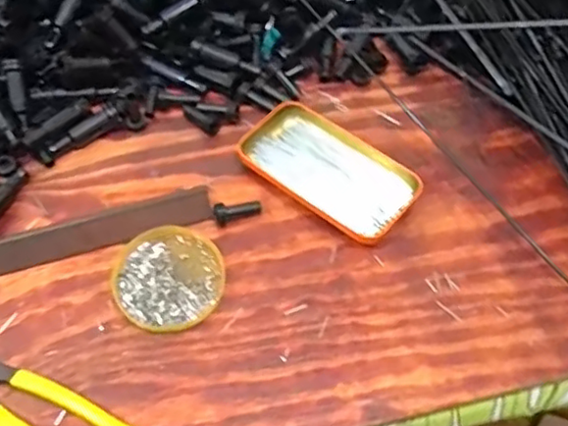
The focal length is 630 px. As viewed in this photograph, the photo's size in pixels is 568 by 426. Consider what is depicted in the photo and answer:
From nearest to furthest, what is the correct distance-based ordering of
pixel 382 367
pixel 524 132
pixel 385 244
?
1. pixel 382 367
2. pixel 385 244
3. pixel 524 132

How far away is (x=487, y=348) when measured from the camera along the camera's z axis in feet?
1.50

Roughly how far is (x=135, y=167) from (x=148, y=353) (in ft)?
0.56

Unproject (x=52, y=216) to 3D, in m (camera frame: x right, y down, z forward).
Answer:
(-0.193, 0.003, 0.520)

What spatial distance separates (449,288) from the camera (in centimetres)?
48.2

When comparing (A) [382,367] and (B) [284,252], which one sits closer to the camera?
(A) [382,367]

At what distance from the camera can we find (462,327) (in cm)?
46.5

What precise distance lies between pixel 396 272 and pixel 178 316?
0.554 ft

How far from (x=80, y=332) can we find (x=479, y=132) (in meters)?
0.37

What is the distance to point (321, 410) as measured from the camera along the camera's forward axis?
43.0cm

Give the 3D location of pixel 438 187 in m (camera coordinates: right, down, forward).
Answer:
(0.127, -0.021, 0.530)

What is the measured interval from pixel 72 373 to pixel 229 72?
0.990 feet

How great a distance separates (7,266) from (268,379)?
22.7 cm

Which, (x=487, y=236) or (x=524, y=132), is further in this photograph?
(x=524, y=132)

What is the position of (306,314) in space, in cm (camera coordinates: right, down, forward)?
(1.7, 7.5, 47.0)

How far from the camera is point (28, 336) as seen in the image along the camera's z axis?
0.46m

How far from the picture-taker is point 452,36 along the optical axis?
59.3 cm

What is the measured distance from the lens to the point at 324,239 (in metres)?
0.50

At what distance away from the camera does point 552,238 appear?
505 millimetres

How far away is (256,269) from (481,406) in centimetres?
18.9

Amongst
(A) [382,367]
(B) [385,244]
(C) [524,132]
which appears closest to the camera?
(A) [382,367]

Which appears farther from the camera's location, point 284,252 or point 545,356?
point 284,252

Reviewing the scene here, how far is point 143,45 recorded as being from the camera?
1.909ft
